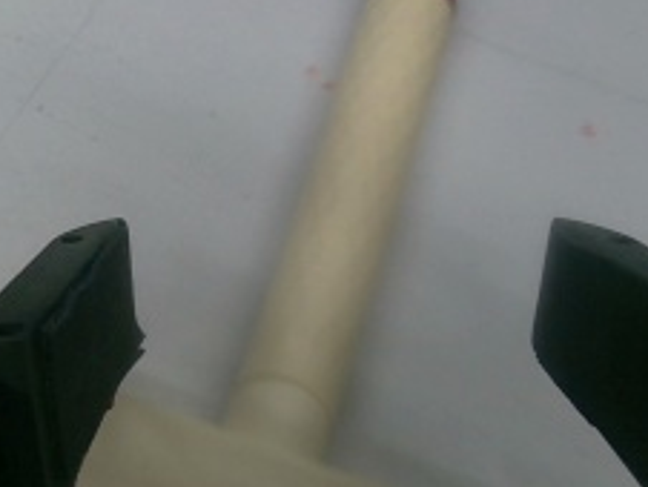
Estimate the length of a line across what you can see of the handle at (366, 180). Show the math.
Physical span ≈ 2.1 cm
Edges: (316, 164), (400, 192)
Span in pixels = √((400 − 316)² + (192 − 164)²) = 89 px
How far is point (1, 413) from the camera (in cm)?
6.7
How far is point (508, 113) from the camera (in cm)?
16.5
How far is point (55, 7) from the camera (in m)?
0.165
